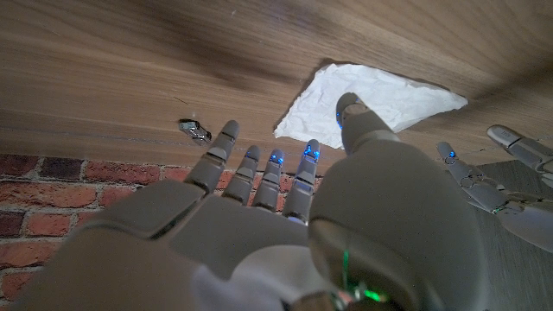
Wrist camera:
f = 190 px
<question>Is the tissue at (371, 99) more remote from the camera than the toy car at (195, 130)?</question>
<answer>no</answer>
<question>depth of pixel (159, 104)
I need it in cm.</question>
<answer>25.7 cm</answer>
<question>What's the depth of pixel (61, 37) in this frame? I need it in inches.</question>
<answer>6.0 in</answer>
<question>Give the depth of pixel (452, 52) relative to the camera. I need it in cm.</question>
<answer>16.9 cm</answer>
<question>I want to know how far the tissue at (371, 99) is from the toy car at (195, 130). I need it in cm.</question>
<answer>26.3 cm</answer>
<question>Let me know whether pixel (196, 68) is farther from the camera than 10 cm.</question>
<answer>yes</answer>
